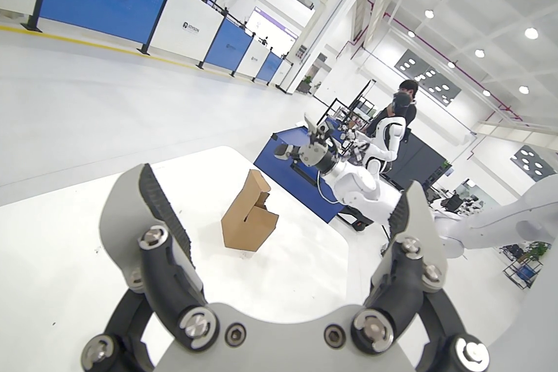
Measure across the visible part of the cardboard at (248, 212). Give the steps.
Real span: about 10.8 cm
Endpoints: (232, 203), (275, 227)
Apparent span = sqrt((275 - 232)^2 + (227 - 203)^2) = 49 px
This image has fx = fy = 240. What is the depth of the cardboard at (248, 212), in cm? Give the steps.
Depth = focal length * real span / apparent span = 240 * 10.8 / 49 = 52.9 cm
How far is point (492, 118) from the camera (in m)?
6.12
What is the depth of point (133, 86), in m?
2.38
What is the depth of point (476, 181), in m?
6.08
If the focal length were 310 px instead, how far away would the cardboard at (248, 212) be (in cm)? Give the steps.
Depth = focal length * real span / apparent span = 310 * 10.8 / 49 = 68.3 cm
